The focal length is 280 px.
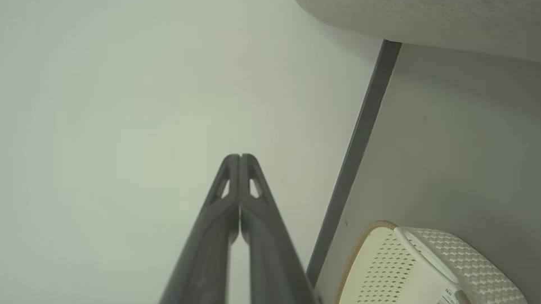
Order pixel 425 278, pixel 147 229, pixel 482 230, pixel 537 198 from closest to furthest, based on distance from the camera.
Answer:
pixel 537 198, pixel 482 230, pixel 425 278, pixel 147 229

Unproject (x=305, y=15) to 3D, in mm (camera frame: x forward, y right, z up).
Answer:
(553, 68, 269)

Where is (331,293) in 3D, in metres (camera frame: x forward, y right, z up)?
(0.868, 0.191, -0.441)

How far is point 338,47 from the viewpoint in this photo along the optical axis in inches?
23.71

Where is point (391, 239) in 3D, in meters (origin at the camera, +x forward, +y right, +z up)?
(0.534, 0.228, -0.165)

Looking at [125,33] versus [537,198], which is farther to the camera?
[125,33]

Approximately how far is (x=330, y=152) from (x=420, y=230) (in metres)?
0.295

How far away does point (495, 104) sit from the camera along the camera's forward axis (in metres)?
0.454

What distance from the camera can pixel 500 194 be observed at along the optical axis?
17.42 inches

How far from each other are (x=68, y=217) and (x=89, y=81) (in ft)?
1.100

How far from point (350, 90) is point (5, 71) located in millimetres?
683

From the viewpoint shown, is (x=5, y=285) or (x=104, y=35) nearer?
(x=104, y=35)

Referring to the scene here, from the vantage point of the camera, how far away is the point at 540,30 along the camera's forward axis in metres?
0.170

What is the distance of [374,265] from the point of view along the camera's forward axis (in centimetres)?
57.4

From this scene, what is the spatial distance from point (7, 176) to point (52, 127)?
0.155 meters

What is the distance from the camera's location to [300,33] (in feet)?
1.860

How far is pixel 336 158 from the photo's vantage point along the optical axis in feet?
2.436

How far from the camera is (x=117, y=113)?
0.540m

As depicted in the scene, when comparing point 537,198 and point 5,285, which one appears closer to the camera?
point 537,198

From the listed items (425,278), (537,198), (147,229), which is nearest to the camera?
(537,198)

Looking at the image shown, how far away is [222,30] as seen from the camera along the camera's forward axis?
0.524 metres

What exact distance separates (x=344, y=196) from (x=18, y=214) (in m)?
0.810

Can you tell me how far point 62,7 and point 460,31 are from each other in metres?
0.558
